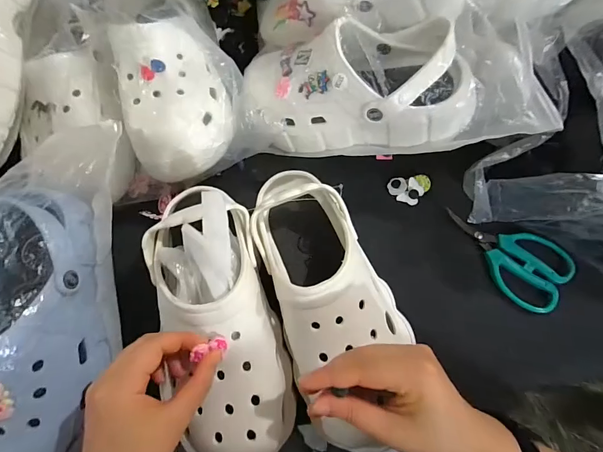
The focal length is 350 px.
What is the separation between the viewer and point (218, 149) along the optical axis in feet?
1.330

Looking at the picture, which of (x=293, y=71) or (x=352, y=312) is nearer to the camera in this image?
(x=352, y=312)

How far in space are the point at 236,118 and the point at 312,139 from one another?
0.096m

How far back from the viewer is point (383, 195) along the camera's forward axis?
43.5 cm

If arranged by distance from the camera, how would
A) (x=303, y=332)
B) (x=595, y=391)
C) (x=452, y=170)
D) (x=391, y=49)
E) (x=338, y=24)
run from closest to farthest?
(x=303, y=332), (x=338, y=24), (x=391, y=49), (x=452, y=170), (x=595, y=391)

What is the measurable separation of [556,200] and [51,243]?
447mm

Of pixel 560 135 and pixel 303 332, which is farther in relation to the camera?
pixel 560 135

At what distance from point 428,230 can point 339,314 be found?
0.608ft

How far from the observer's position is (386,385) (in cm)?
23.5

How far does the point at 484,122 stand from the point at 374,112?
0.351 ft

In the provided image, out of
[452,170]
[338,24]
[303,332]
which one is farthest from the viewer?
[452,170]

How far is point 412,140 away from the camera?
0.371 m

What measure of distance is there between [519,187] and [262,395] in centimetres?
30.7

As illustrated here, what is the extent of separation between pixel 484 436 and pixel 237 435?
18.7 cm

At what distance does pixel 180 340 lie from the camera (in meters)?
0.272

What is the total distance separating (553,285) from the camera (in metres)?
0.374

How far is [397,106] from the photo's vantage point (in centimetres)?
32.9

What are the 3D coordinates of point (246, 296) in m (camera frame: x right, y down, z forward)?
(-0.047, 0.061, 0.308)

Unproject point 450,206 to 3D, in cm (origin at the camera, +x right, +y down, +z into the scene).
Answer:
(17.9, -2.3, 42.2)

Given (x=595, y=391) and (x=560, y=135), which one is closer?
(x=560, y=135)

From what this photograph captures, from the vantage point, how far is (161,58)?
36.8 centimetres

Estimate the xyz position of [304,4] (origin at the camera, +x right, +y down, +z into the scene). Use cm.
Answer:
(0.3, -23.1, 36.5)

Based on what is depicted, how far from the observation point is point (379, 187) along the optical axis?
438 mm
